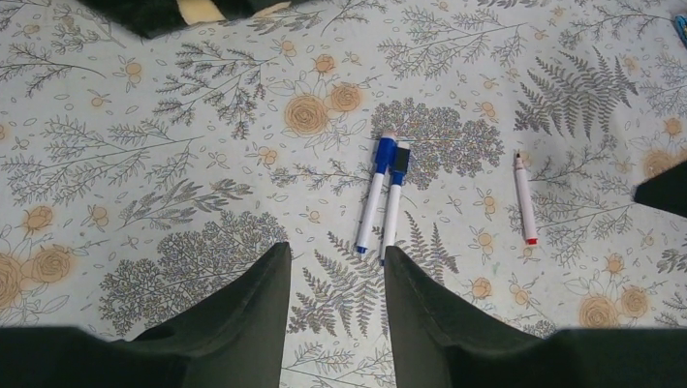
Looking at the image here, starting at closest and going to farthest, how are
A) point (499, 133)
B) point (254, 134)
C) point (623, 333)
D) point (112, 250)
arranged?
point (623, 333) < point (112, 250) < point (254, 134) < point (499, 133)

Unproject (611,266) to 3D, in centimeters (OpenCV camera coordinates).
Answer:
(25.5, 6.9, 39.0)

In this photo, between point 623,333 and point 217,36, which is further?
point 217,36

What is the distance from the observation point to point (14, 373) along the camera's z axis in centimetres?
3.2

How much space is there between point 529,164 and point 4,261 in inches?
17.99

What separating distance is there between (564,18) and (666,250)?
0.26m

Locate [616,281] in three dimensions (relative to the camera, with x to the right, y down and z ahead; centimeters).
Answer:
(25.8, 8.2, 38.7)

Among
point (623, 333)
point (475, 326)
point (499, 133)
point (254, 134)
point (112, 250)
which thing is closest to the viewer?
point (623, 333)

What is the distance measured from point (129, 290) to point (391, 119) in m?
0.27

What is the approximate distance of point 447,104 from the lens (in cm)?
40.5

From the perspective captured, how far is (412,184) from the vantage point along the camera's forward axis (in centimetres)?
38.0

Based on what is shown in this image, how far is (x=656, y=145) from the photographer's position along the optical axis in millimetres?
429

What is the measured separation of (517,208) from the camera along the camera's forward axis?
39.0cm

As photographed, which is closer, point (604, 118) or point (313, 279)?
point (313, 279)

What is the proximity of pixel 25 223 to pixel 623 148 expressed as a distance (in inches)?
21.69

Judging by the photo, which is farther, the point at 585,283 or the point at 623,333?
the point at 585,283

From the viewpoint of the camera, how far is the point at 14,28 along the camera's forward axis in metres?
0.36

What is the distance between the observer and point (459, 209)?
0.38 m

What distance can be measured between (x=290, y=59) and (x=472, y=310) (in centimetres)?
34.6

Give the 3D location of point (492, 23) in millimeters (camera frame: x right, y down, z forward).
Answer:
(156, -178, 435)

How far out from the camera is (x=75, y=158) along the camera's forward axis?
343mm

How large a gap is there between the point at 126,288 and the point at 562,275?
377 mm

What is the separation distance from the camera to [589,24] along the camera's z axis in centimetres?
45.3
